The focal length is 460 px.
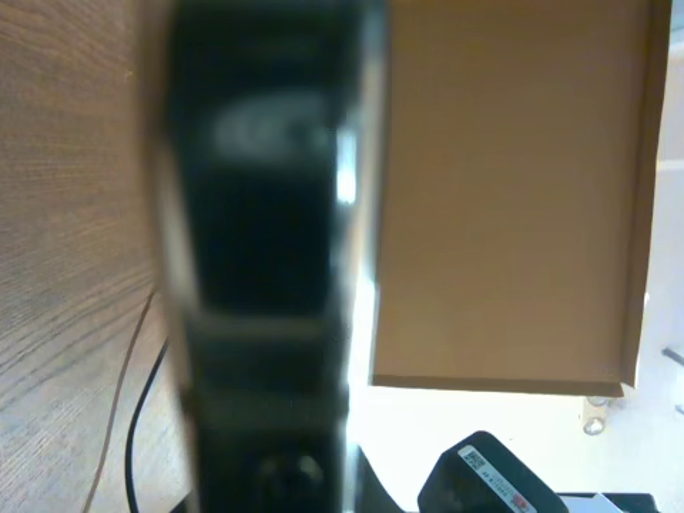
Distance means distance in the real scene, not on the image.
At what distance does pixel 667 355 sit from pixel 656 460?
679mm

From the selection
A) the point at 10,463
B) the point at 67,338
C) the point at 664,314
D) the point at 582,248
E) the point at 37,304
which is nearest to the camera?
the point at 10,463

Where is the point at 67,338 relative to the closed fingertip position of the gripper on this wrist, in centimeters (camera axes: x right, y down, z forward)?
(-13.7, 1.0, 13.9)

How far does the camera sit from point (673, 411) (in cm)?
287.7

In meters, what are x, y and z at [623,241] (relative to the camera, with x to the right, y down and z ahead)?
(0.522, -0.028, 0.905)

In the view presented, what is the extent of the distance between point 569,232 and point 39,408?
90.9cm

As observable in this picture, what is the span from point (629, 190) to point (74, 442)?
943 mm

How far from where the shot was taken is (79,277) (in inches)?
9.73

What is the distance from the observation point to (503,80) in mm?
827

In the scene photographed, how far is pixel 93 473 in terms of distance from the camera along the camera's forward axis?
0.830 ft

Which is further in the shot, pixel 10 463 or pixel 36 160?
pixel 36 160

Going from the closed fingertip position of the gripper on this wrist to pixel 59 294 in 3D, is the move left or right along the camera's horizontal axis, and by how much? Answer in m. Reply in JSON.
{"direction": "left", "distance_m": 0.138}

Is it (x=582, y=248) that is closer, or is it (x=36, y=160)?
(x=36, y=160)

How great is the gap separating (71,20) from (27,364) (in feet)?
0.623

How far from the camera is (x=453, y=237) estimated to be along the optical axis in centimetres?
91.6

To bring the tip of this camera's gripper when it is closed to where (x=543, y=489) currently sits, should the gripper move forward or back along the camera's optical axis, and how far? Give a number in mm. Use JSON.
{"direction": "forward", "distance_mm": 81}

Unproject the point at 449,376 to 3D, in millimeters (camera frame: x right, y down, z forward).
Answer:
(229, 259, 1018)

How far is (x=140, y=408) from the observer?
12.54 inches

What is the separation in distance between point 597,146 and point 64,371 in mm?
898

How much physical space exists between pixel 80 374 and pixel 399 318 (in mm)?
779

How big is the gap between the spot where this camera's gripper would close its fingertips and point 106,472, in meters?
0.239

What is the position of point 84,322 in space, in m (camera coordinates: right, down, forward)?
(-0.146, 0.038, 0.250)

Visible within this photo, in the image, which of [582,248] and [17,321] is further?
[582,248]

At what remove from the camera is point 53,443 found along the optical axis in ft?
0.714

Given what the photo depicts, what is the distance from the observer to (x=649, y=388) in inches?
112.39

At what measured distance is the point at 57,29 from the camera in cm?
23.4

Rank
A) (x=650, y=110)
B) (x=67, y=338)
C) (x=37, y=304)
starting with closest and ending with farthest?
(x=37, y=304), (x=67, y=338), (x=650, y=110)
